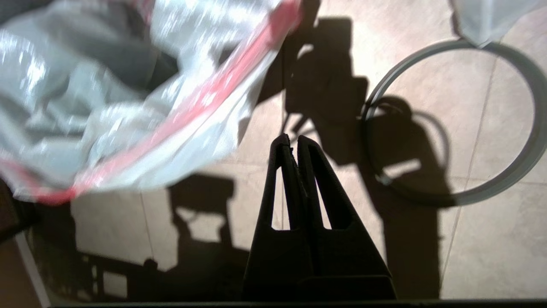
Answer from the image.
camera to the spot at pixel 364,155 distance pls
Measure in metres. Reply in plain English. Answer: Its depth is about 0.462 m.
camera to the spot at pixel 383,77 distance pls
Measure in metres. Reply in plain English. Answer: Its depth is about 0.418 m.
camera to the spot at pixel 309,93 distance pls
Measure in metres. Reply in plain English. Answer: Its depth is about 0.448 m.
